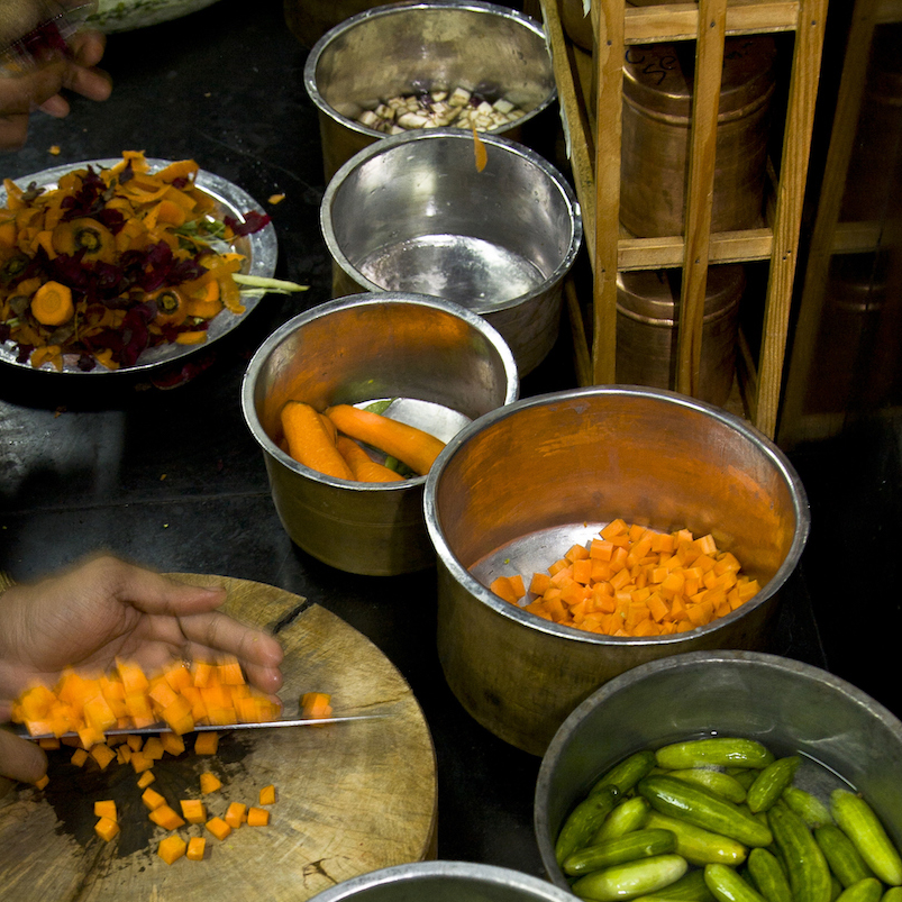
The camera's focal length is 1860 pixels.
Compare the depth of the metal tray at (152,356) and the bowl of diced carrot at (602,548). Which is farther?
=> the metal tray
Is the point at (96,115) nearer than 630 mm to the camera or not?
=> no
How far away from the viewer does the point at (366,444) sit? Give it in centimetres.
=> about 120.0 cm
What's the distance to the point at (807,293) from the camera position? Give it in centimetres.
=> about 115.8 cm
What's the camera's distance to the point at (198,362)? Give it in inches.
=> about 51.0 in
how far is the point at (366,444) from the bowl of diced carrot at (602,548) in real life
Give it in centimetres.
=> about 18.9 cm
